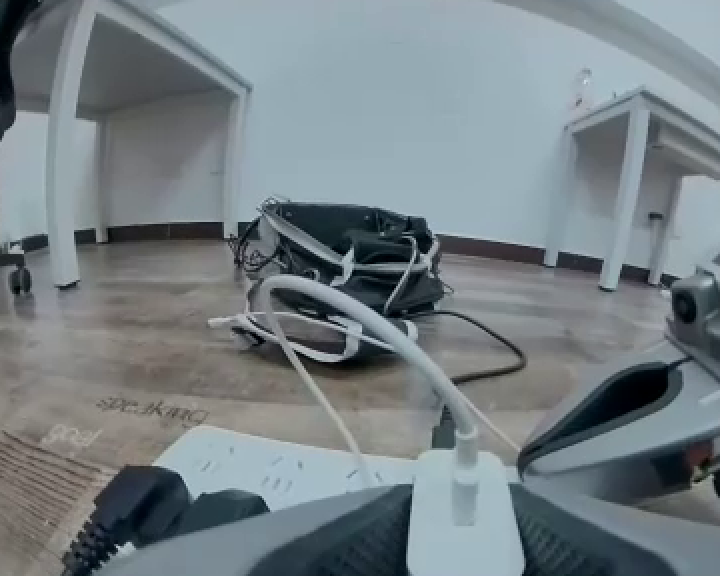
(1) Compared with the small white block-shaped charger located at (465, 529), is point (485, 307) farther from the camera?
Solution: Yes
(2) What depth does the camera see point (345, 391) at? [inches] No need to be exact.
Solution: 11
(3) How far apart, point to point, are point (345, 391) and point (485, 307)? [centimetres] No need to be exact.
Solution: 39
